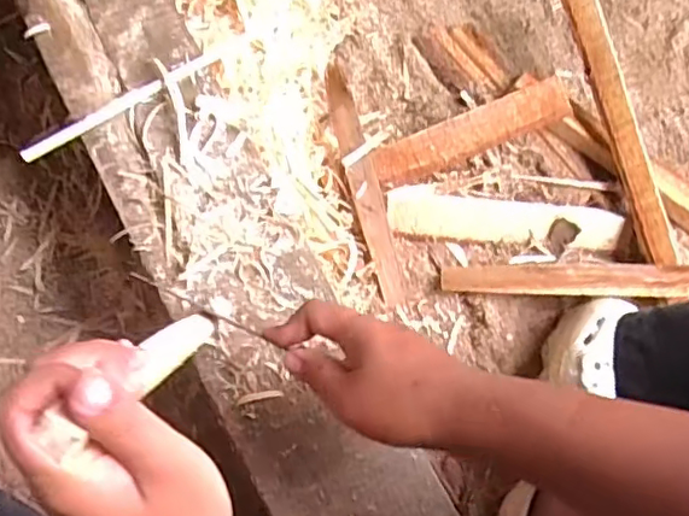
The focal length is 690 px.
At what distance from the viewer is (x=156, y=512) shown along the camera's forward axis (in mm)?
297

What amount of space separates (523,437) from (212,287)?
27.3 cm

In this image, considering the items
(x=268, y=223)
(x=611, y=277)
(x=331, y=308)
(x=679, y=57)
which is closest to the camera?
(x=331, y=308)

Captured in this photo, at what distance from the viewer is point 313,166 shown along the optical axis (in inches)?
25.79

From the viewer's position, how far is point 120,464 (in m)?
0.294

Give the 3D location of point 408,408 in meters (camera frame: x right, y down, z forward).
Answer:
(0.033, 0.079, 0.359)

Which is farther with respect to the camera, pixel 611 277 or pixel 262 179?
pixel 611 277

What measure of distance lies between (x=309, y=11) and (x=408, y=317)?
331 mm

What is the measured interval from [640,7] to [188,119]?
1.647 ft

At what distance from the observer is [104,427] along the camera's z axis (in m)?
0.284

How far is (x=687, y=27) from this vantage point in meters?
0.723

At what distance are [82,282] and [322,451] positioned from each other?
1.030ft

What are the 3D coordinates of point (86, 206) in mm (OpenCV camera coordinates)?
(-246, -49, 659)

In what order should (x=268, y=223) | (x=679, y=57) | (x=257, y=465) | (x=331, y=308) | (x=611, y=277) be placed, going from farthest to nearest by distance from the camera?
(x=679, y=57) > (x=611, y=277) > (x=268, y=223) > (x=257, y=465) > (x=331, y=308)

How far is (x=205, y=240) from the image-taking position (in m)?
0.528

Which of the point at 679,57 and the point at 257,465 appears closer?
the point at 257,465

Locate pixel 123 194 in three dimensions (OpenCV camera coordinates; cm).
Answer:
(-17.1, -4.9, 53.4)

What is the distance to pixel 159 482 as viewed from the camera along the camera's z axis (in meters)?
0.299

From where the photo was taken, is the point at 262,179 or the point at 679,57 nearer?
the point at 262,179

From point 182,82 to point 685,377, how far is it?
0.435 m

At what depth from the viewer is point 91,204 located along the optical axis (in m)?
0.658

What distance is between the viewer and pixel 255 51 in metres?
0.660
